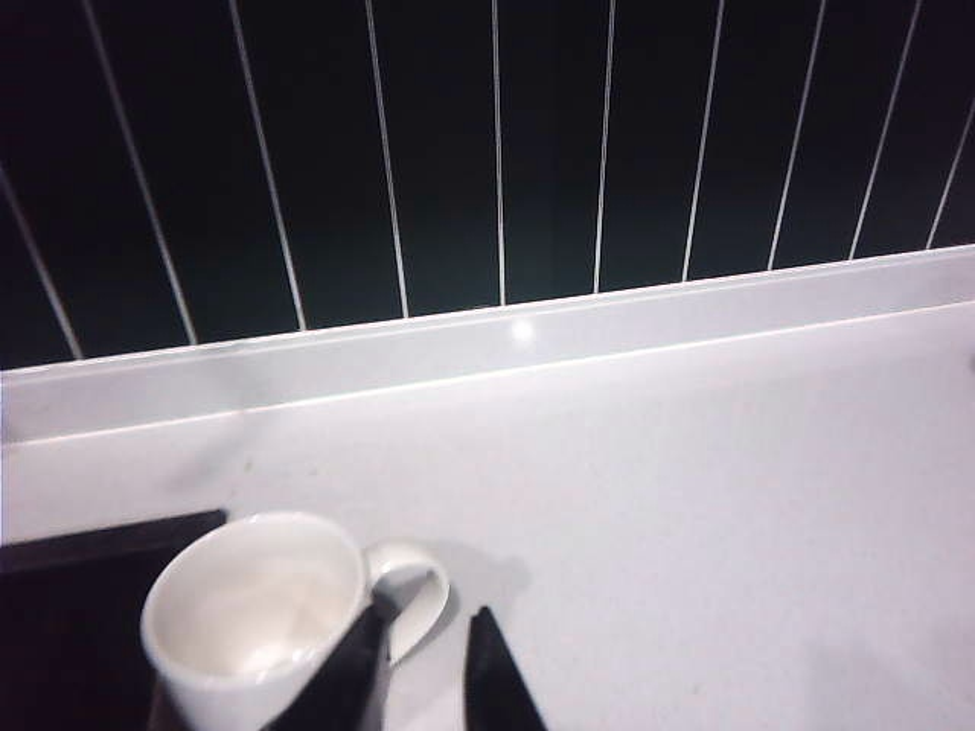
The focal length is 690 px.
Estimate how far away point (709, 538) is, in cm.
41.9
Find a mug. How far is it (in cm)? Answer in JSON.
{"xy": [249, 609], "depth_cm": 32.2}
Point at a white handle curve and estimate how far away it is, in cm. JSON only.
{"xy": [387, 556], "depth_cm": 31.3}
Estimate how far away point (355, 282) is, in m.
0.506
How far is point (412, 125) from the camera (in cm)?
45.1
